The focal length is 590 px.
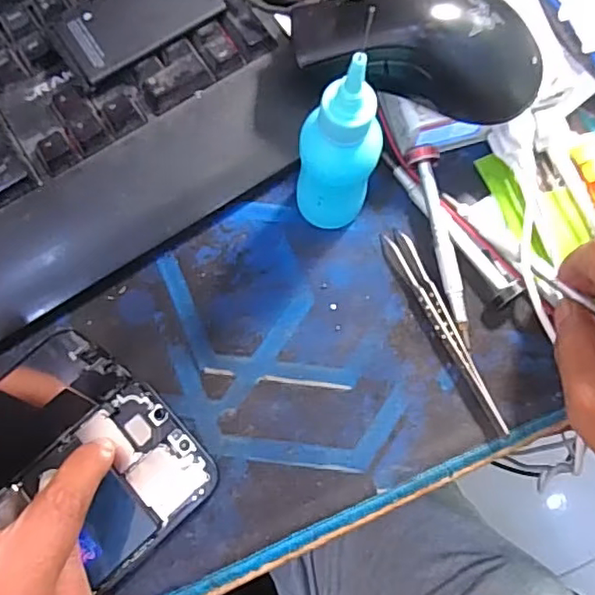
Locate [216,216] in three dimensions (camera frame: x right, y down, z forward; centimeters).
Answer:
(-4.4, -4.4, 31.9)

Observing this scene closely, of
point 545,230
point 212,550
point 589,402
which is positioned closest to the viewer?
point 589,402

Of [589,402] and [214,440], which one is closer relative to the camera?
[589,402]

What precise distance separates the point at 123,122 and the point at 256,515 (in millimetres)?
208

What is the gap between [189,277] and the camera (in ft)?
1.019

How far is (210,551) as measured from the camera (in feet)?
0.908

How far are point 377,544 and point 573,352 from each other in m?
0.313

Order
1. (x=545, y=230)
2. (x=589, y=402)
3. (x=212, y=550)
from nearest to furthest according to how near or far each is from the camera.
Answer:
(x=589, y=402), (x=212, y=550), (x=545, y=230)

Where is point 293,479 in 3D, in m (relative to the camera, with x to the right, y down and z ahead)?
(-0.002, 0.088, 0.285)

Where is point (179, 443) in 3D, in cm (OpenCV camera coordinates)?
(-5.7, 7.0, 28.2)

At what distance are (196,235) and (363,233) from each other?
0.293ft

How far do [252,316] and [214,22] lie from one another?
159 millimetres

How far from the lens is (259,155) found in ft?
1.020

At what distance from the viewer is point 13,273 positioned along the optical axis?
297mm

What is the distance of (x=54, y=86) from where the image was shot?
0.310 m

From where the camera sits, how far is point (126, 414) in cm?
28.5

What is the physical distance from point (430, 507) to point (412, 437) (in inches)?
9.94

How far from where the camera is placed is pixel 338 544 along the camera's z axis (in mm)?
527

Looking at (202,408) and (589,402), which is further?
(202,408)

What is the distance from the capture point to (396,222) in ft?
1.047

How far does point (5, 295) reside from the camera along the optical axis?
297mm

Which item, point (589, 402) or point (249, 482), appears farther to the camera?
point (249, 482)

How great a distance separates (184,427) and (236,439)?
26 mm
